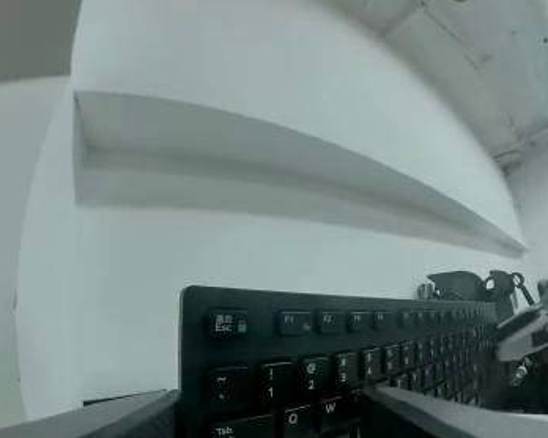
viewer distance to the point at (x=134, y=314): 37.8 centimeters
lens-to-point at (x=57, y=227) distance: 30.9 centimeters
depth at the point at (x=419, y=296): 81.7 centimeters
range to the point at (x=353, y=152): 64.4 centimeters
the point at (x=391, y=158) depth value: 74.6 centimeters
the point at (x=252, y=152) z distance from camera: 60.5 centimeters
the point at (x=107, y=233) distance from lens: 41.7 centimeters
